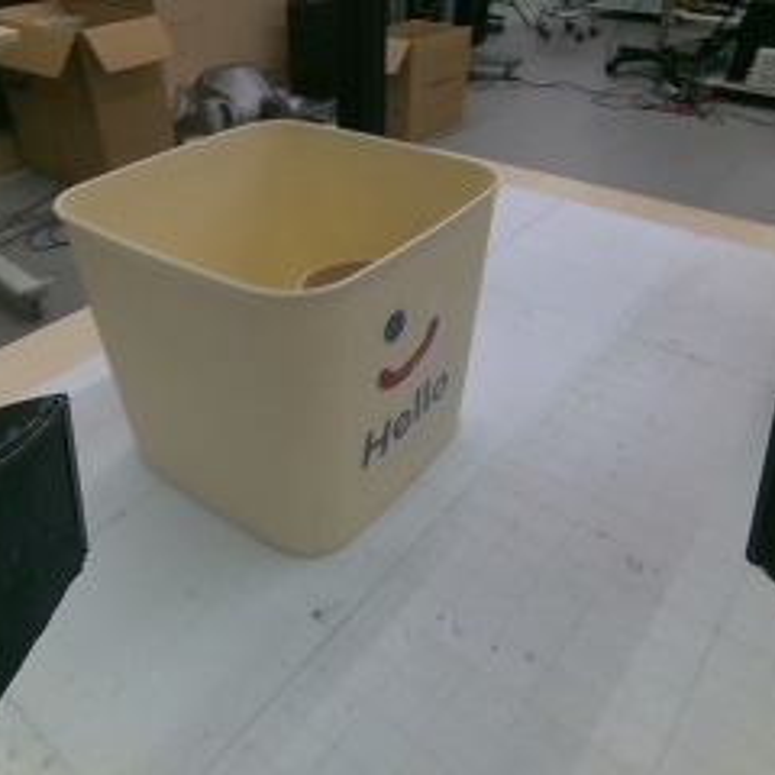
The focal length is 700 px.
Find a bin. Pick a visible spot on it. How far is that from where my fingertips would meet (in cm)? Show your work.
Where the fingertips would meet: pixel (405, 433), depth: about 11.4 cm
Bin: pixel (282, 247), depth: about 42.5 cm
Forward = object depth - fingertip depth = 42.5 - 11.4 = 31.1 cm
Right of the fingertips: about -4.8 cm
Down from the fingertips: about -9.3 cm
Straight-line distance = sqrt(forward^2 + right^2 + down^2) = sqrt(31.1^2 + (-4.8)^2 + (-9.3)^2) = 32.8 cm
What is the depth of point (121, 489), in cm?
36.1
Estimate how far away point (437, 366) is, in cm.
33.1
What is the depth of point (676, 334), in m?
0.472
